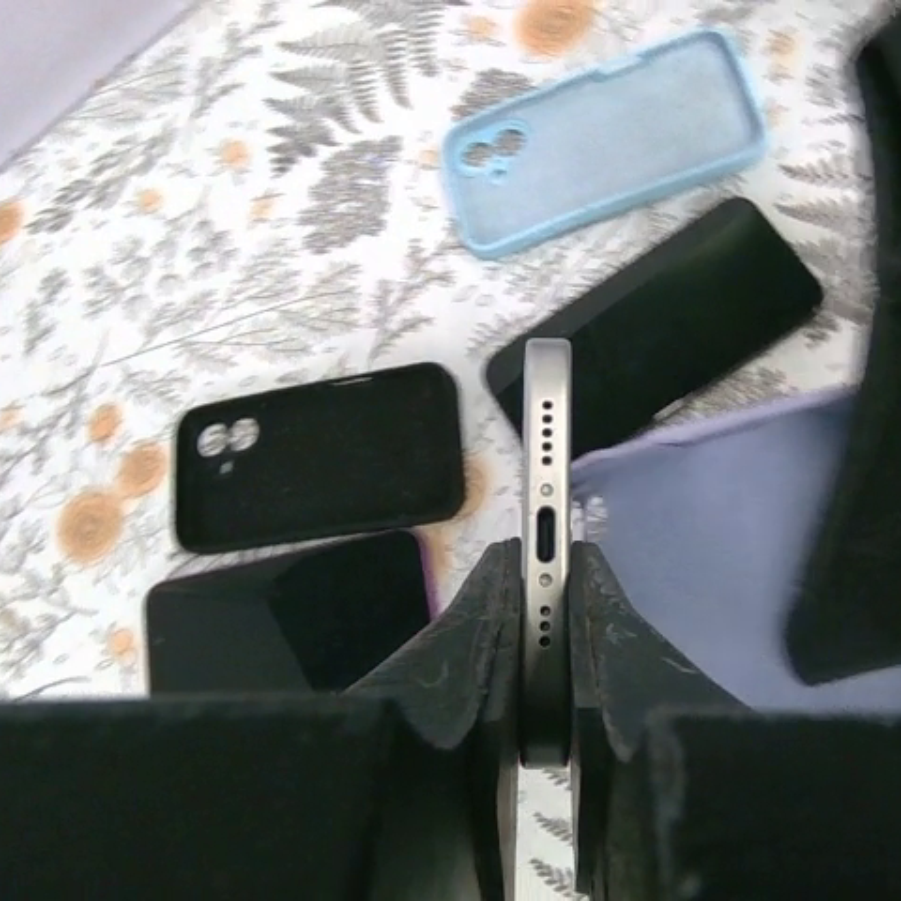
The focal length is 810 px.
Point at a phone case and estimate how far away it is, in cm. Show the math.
Location: (648, 122)
Edges: (446, 198), (753, 86)
Apparent span = √((753 − 446)² + (198 − 86)²) = 327 px
Actual span ≈ 15.8 cm
Distance from the camera = focal length × actual span ÷ apparent span = 810 × 15.8 ÷ 327 = 39.1 cm
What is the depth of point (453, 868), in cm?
5.5
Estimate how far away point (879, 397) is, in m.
0.14
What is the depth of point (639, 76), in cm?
39.8
